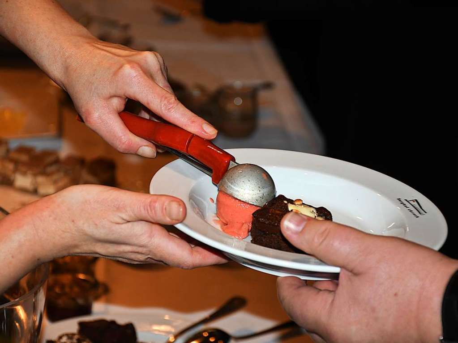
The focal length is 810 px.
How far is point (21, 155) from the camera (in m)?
0.929
